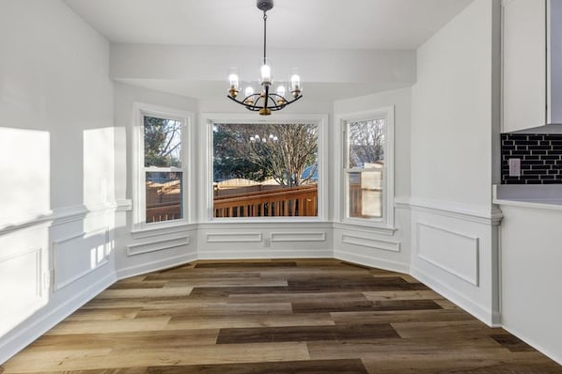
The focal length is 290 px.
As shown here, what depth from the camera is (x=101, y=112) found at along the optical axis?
291cm

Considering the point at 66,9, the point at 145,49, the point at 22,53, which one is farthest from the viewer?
the point at 145,49

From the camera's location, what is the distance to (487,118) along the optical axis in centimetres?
234

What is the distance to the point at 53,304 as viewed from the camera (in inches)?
89.3

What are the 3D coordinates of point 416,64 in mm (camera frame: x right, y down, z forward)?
(1524, -1380, 3295)

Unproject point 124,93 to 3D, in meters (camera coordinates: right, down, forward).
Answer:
(-1.75, -1.05, 3.22)

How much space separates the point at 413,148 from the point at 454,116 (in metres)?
0.71

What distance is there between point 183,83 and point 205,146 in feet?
2.88

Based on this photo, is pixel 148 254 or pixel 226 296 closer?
pixel 226 296

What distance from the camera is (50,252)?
224 cm

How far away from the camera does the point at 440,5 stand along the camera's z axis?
250cm

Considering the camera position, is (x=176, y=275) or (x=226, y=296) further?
(x=176, y=275)

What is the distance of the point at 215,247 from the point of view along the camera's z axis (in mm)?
3930

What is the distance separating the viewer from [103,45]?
297cm

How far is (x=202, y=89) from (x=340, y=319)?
9.32 feet

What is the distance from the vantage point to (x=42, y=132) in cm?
215

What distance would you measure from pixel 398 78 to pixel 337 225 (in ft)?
6.38

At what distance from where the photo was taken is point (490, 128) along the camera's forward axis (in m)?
2.32

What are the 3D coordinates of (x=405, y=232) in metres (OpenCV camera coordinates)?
(1.46, 0.54, 3.47)

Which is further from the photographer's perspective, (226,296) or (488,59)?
(226,296)

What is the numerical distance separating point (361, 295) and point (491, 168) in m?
1.56

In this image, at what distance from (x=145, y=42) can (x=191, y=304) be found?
107 inches

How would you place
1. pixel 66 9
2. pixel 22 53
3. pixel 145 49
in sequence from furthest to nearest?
pixel 145 49 → pixel 66 9 → pixel 22 53
